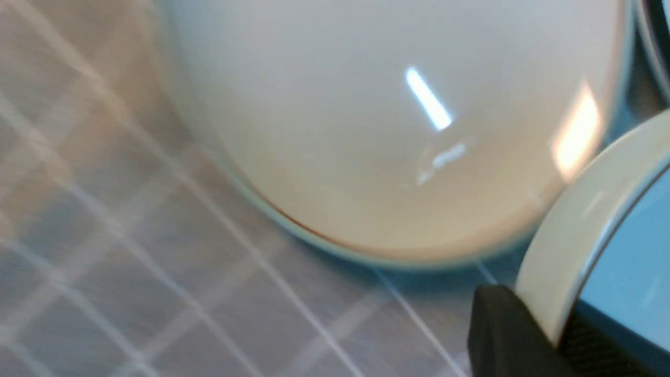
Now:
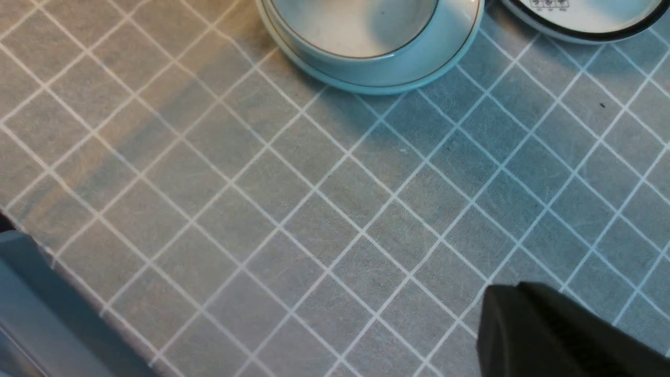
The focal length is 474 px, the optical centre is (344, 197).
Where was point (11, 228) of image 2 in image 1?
out of view
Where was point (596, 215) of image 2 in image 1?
out of view
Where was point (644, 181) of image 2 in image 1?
out of view
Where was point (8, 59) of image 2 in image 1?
out of view
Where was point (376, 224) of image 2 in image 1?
out of view
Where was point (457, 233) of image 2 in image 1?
out of view
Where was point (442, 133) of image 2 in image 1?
hidden
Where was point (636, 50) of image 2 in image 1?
out of view
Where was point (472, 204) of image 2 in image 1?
out of view
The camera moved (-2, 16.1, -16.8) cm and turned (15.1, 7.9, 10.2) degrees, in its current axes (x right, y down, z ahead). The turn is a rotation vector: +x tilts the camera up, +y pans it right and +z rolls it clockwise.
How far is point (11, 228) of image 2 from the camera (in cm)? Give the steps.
Same point in image 1: out of view, so can't triangulate
Estimated depth ~ 33.0 cm
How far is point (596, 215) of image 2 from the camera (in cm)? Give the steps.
Same point in image 1: out of view, so can't triangulate
Estimated depth ~ 39.0 cm
